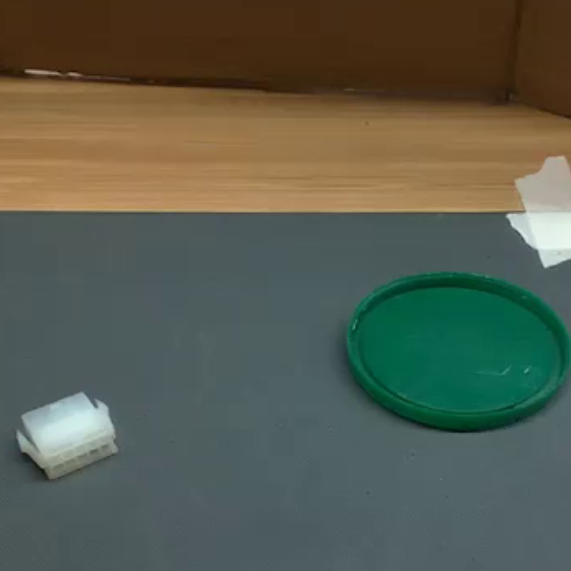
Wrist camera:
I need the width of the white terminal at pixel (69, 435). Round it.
3 cm

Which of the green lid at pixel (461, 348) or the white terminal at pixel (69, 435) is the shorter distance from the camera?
That would be the white terminal.

